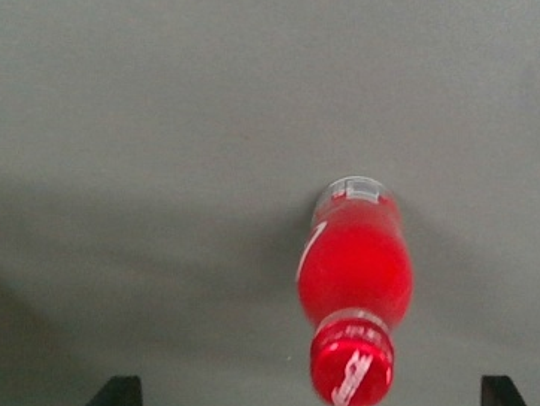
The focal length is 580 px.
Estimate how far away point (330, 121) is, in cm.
34.9
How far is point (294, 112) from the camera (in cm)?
34.8
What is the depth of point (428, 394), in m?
0.387
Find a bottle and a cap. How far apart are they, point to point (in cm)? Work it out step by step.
Bottle: at (355, 272), depth ≈ 23.6 cm
Cap: at (352, 350), depth ≈ 18.5 cm
Gap in the image plane ≈ 1.8 cm
Depth gap = 23.6 - 18.5 = 5.1 cm
Straight-line distance = sqrt(gap in the image plane^2 + depth gap^2) = sqrt(1.8^2 + 5.1^2) = 5.4 cm
